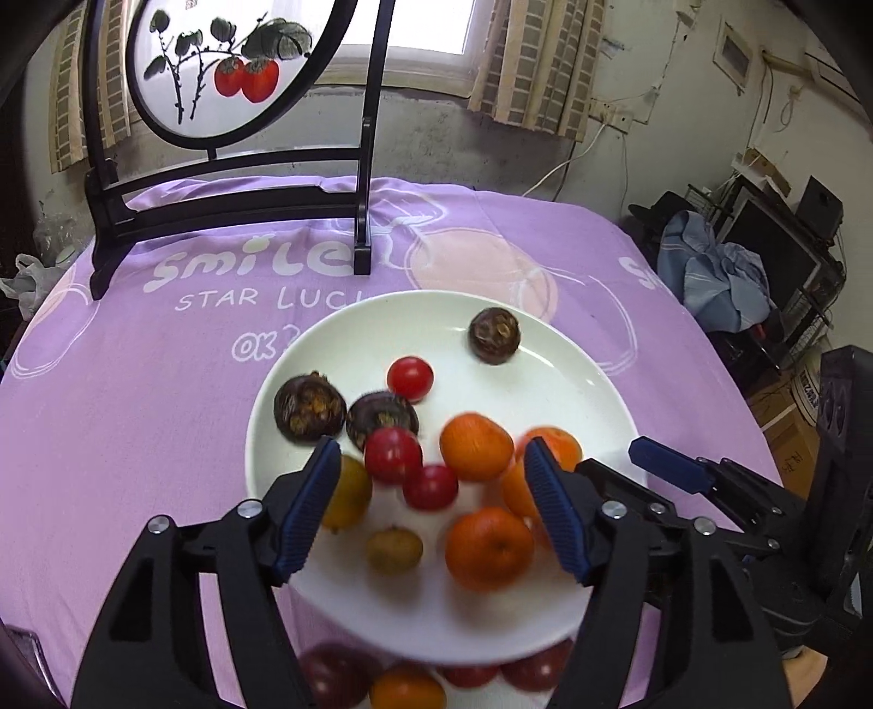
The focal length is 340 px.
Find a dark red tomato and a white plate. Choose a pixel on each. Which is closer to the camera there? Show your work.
Dark red tomato: at (410, 375), depth ~ 21.4 cm
White plate: at (419, 616), depth ~ 13.6 cm
Comparison: 13.6 < 21.4
Closer to the camera: white plate
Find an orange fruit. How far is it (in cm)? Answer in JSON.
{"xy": [489, 545], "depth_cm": 13.9}
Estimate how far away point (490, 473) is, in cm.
17.5
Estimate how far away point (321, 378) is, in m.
0.198
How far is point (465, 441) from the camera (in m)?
0.177
